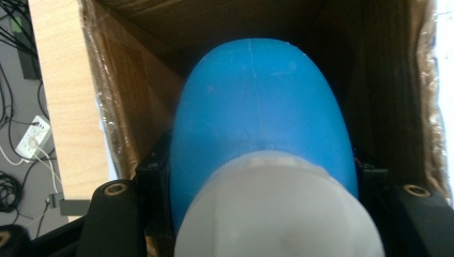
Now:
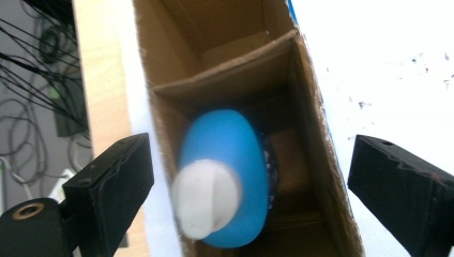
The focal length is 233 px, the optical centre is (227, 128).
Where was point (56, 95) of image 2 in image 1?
[17, 29]
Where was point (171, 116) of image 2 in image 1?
[126, 50]
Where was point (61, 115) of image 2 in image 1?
[26, 53]
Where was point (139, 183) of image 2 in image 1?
on the gripper
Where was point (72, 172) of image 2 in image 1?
[43, 120]
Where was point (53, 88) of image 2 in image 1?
[12, 20]
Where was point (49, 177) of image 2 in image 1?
[18, 123]
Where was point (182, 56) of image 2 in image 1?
out of view
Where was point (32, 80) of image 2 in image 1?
out of view
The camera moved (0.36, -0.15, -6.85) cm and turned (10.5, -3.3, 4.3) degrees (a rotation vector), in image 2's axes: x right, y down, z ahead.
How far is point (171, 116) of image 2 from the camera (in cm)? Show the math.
In image 1: (126, 50)
Lens distortion: small
With the camera's turn undone = (126, 50) rotated by (-10.5, 3.3, -4.3) degrees = (142, 103)
Shift in x = 142 − 171 = -29 px
Pixels from centre = 142 − 227 = -85 px
Depth = (focal length × move right − pixels from centre × move ahead) / shift = (233 × 0.36 − (-85) × (-6.85)) / (-29) = (83.88 − 582.25) / (-29) = -498.37 / (-29) = 17.2 cm
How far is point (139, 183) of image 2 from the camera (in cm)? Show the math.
In image 1: it moves with the camera, so can't triangulate
Depth ≈ 8.6 cm
